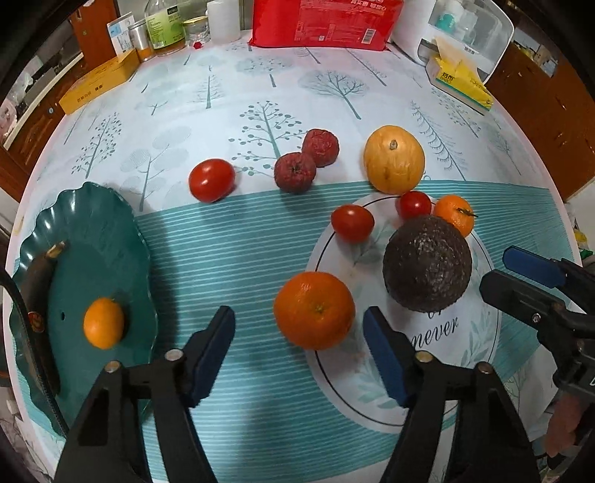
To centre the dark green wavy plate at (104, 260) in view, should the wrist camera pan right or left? left
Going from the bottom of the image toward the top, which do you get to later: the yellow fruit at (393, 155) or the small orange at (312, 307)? the yellow fruit
